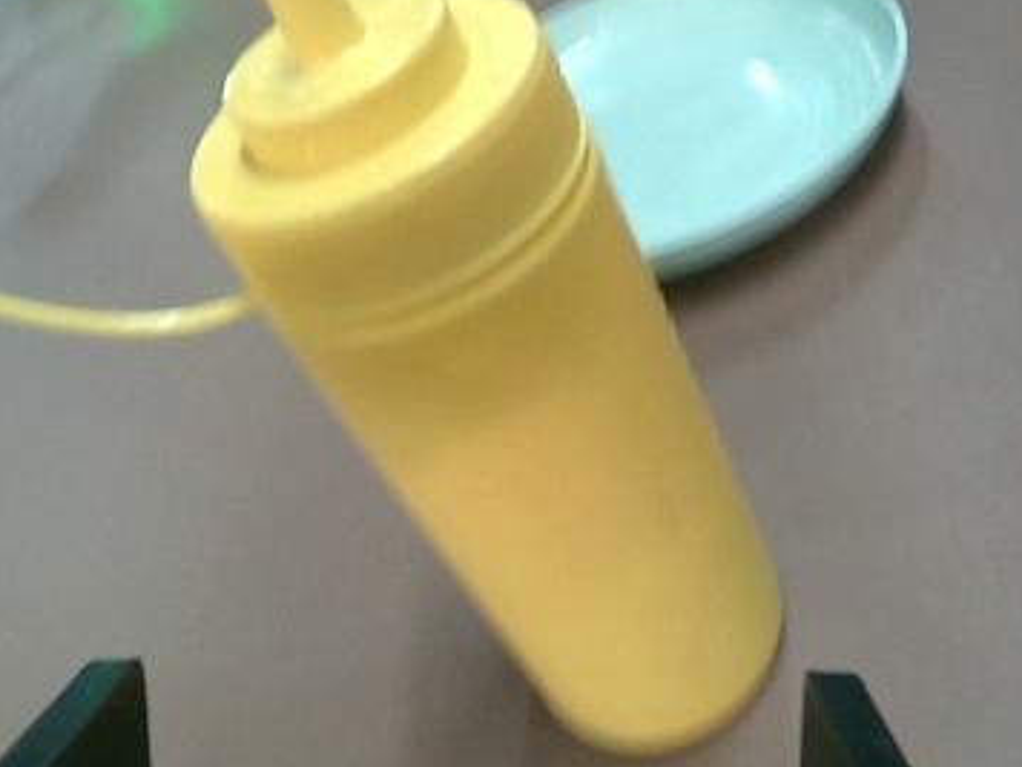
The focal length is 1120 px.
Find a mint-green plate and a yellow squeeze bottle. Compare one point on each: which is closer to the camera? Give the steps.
Mint-green plate: at (736, 78), depth ~ 44.5 cm
Yellow squeeze bottle: at (397, 179), depth ~ 15.4 cm
Depths: 15.4 < 44.5
Closer to the camera: yellow squeeze bottle
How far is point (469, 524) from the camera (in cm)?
20.1
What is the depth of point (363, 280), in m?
0.161
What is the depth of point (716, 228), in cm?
34.5
